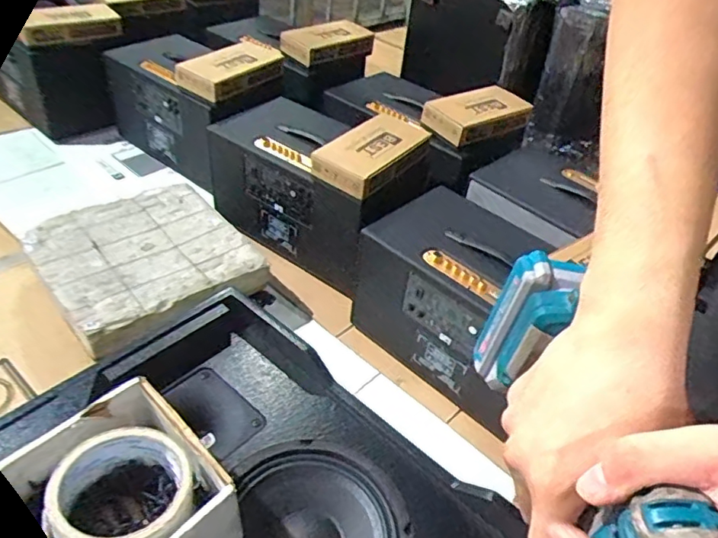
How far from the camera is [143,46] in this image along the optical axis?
1.49 meters

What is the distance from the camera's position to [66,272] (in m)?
1.09

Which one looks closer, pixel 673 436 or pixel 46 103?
pixel 673 436

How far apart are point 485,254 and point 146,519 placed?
0.82 meters

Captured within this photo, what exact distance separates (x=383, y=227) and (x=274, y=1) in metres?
1.59

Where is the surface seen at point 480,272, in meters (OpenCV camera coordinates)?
(0.228, 0.006, 1.058)

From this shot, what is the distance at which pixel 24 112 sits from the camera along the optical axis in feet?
5.36

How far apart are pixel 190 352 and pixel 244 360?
52 mm

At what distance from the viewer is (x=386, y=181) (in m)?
1.18

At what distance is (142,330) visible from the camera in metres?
1.05

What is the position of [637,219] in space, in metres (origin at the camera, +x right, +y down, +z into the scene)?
(0.133, -0.023, 0.269)

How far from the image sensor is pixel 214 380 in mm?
536

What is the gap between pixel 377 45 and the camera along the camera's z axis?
6.021ft

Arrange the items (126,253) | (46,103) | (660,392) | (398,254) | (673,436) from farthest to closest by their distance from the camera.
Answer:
1. (46,103)
2. (126,253)
3. (398,254)
4. (660,392)
5. (673,436)

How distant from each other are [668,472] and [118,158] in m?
1.65

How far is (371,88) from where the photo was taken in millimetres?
1611

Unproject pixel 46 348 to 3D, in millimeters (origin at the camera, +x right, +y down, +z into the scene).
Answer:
(-652, 166, 1177)

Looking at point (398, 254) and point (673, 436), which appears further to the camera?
point (398, 254)

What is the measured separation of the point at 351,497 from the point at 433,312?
0.62 m

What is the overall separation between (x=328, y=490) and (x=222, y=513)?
0.394 ft

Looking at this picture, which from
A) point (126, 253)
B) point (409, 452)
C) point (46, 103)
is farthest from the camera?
point (46, 103)

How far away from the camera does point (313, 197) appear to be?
4.068 ft

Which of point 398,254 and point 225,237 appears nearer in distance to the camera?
point 398,254
